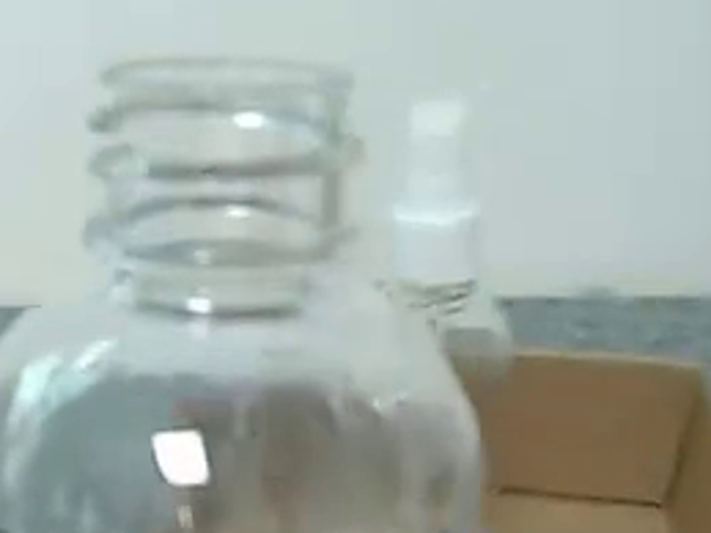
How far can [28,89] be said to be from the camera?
574 mm

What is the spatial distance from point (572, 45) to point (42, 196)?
10.20 inches

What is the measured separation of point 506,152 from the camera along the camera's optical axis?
62.4 cm

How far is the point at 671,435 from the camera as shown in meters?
0.451

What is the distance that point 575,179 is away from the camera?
635 millimetres

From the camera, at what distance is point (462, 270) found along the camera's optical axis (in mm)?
351

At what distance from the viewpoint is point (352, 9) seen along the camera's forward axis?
57.6 centimetres

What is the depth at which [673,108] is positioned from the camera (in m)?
0.622

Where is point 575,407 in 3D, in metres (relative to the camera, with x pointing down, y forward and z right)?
(0.051, 0.461, 0.078)

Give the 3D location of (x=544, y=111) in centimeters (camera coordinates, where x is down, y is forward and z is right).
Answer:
(-7.2, 61.4, 8.8)

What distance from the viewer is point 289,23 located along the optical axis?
0.576 meters

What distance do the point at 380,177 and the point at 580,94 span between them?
0.099m

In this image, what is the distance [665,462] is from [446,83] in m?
0.224

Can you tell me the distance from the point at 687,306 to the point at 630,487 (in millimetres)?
169

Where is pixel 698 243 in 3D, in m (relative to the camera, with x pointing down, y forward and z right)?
(-0.010, 0.662, 0.170)

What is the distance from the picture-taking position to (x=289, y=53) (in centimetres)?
58.4
